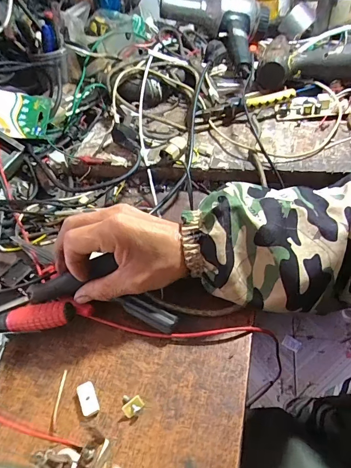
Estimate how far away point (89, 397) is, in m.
0.278
